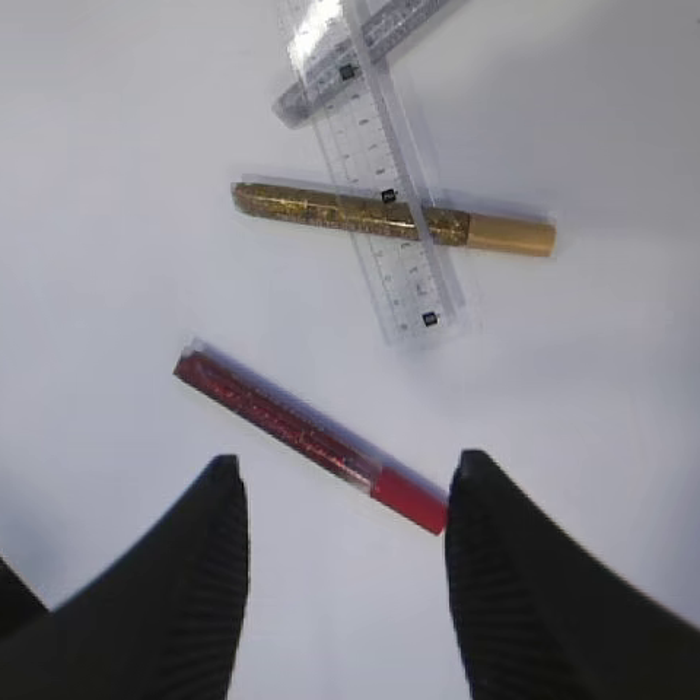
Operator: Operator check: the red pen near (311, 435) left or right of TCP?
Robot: Left, that's it.
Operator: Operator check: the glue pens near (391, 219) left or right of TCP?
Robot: Right, that's it.
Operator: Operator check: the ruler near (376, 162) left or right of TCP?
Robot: Right, that's it.
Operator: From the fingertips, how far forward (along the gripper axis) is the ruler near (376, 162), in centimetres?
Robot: 19.2cm in the pointing direction.
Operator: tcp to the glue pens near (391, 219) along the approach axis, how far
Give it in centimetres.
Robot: Something like 17.4cm.
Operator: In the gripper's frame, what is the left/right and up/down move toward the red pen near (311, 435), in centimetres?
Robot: Go 1.1cm to the left and 9.1cm down.
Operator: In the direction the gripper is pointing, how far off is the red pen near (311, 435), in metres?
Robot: 0.151m along the approach axis.
